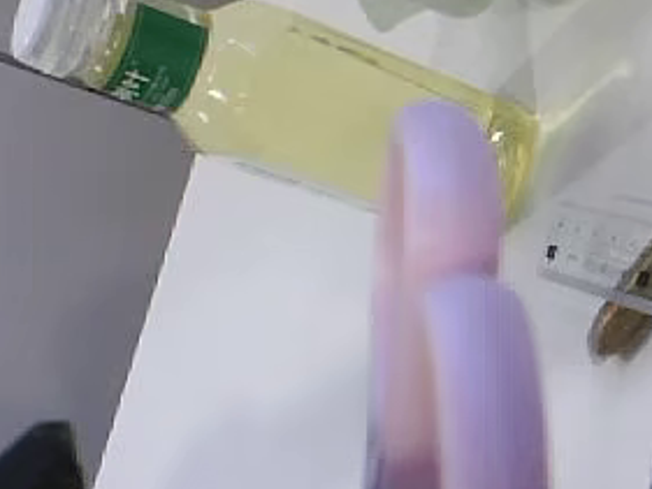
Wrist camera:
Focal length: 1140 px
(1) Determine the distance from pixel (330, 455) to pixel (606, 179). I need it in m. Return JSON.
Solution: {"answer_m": 0.206}
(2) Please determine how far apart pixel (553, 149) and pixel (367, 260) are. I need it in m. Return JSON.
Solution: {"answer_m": 0.137}
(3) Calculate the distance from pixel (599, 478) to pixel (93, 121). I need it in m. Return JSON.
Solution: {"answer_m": 0.877}
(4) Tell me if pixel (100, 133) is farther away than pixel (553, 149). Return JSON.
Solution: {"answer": true}
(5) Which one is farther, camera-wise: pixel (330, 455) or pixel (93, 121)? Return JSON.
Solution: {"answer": "pixel (93, 121)"}
